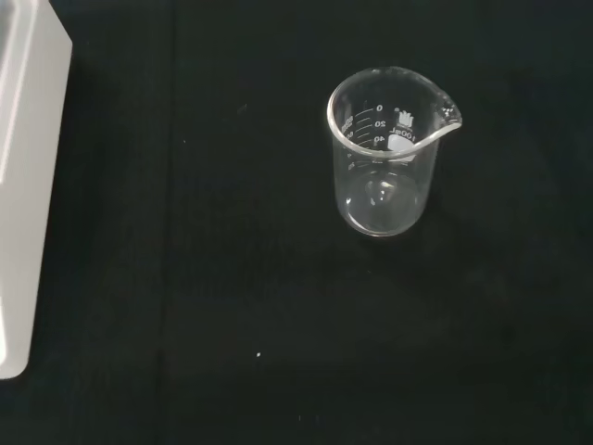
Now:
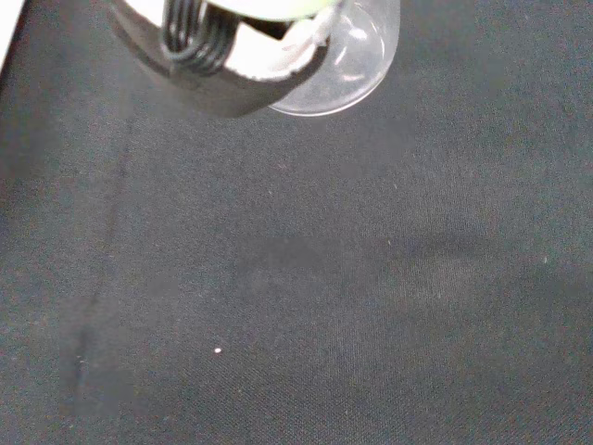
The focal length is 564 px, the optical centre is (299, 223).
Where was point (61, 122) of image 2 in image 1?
[109, 194]
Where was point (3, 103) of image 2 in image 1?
[57, 180]
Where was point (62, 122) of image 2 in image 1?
[109, 194]
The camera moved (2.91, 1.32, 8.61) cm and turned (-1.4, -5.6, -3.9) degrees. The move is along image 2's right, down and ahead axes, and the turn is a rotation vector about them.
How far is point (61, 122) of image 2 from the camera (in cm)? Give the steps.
In image 1: (109, 194)
Lens distortion: small
Corrected for the turn = (109, 194) rotated by (1.4, 5.6, 3.9) degrees = (171, 170)
Parallax in x = 171 - 61 = 110 px
Pixels from centre = 171 - 299 = -128 px
Depth = (focal length * move right - pixels from centre * move ahead) / parallax = (564 * 2.91 - (-128) * 8.61) / 110 = (1641.24 - (-1102.08)) / 110 = 2743.32 / 110 = 24.9 cm
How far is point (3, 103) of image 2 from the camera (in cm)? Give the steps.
In image 1: (57, 180)
Lens distortion: small
Corrected for the turn = (57, 180) rotated by (1.4, 5.6, 3.9) degrees = (123, 154)
Parallax in x = 123 - 3 = 120 px
Pixels from centre = 123 - 299 = -176 px
Depth = (focal length * move right - pixels from centre * move ahead) / parallax = (564 * 2.91 - (-176) * 8.61) / 120 = (1641.24 - (-1515.36)) / 120 = 3156.6 / 120 = 26.3 cm
